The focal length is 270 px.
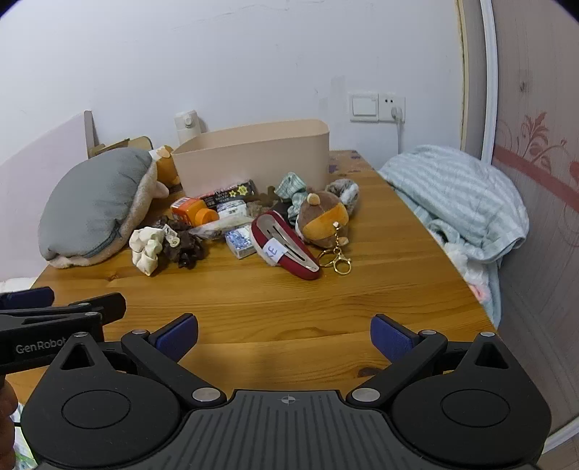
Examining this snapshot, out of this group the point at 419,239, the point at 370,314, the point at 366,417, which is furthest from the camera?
the point at 419,239

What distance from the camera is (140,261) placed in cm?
33.2

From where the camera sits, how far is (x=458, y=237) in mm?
427

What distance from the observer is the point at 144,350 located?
0.074 m

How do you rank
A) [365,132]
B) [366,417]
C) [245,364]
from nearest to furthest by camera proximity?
[366,417] → [245,364] → [365,132]

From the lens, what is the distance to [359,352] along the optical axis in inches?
8.79

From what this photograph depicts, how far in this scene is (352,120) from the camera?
0.690m

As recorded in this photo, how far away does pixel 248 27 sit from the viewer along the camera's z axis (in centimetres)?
52.2

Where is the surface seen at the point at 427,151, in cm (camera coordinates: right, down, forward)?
(35.6, -26.1, 58.8)

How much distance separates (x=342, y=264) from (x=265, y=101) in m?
0.557

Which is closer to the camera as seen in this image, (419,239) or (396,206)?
(419,239)

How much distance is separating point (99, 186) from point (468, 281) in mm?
701

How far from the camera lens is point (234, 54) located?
568mm

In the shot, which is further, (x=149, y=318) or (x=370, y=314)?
(x=149, y=318)

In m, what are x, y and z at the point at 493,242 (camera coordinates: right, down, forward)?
(0.354, -0.019, 0.369)

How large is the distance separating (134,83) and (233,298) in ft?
2.395

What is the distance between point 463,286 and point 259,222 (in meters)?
0.258

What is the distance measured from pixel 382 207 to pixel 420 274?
0.580 ft

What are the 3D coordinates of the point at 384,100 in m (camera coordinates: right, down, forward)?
(0.275, -0.438, 0.647)

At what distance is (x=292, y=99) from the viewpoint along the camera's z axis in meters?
0.654

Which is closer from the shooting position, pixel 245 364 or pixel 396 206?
pixel 245 364

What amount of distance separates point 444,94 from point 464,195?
45.7 centimetres

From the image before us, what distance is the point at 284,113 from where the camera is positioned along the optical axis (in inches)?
26.69
